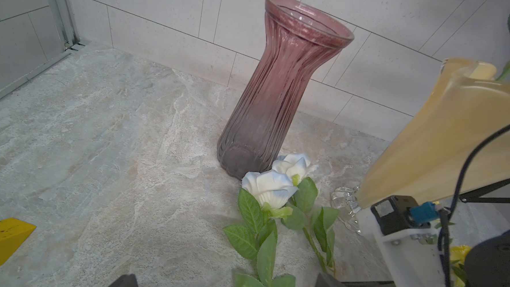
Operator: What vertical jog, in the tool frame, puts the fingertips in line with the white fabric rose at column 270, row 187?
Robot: 2.0 inches down
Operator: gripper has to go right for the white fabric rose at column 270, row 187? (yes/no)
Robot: yes
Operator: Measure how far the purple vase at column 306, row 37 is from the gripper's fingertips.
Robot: 7.6 inches
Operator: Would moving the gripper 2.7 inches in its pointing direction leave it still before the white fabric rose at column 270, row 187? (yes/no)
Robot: yes
